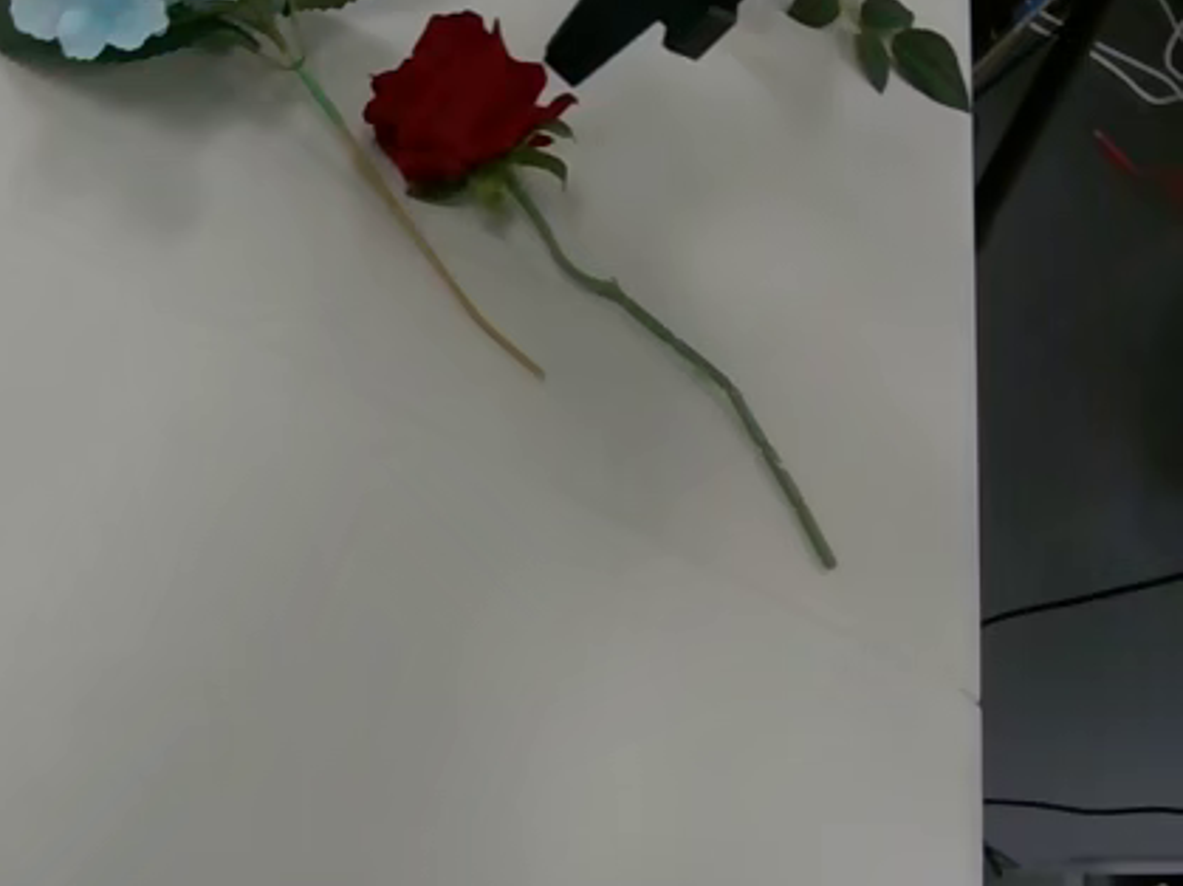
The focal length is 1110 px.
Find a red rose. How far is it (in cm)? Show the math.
Location: (461, 97)
Edge pixels: (402, 173), (513, 56)
Span in pixels = √((513 - 402)² + (173 - 56)²) = 161 px
True span ≈ 6.9 cm
Distance = focal length × true span / span in pixels = 1110 × 6.9 / 161 = 47.6 cm
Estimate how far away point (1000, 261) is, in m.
2.176
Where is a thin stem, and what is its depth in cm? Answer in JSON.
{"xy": [520, 196], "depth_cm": 52.7}
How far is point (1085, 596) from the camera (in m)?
1.723
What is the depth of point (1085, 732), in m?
1.632
